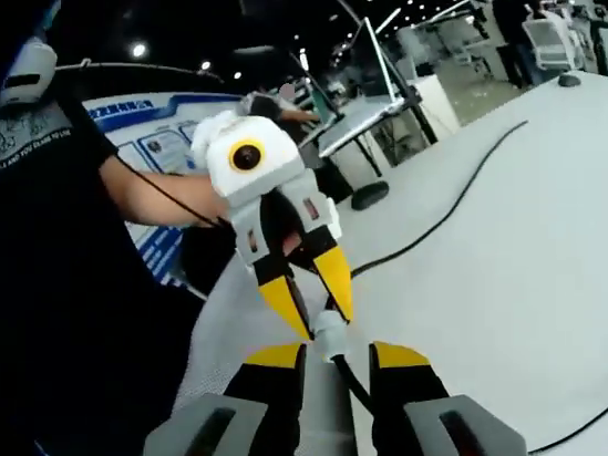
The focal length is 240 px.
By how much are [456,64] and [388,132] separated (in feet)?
10.61

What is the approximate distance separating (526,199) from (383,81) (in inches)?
17.17

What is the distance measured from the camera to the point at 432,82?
138.5 cm

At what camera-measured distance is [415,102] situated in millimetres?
577

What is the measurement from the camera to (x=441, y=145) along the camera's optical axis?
50.3cm

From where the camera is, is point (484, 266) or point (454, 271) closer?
point (484, 266)

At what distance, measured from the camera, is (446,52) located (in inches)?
123.41

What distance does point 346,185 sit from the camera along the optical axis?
1.96m

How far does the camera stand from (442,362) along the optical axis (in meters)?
0.18

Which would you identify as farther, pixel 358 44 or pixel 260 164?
pixel 358 44

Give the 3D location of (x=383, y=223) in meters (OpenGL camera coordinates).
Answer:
(0.152, 0.010, -0.430)

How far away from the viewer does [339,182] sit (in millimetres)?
1934

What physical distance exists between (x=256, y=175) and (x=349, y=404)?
27.0 centimetres

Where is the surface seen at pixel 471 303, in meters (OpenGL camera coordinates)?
(0.182, -0.085, -0.200)

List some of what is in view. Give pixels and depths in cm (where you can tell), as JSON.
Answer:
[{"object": "gland", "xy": [329, 335], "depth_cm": 11.4}, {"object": "thin black cable", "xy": [351, 381]}]

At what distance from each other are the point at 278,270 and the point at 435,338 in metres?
0.18

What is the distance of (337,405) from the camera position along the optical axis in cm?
22.4

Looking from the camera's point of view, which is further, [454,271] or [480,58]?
[480,58]
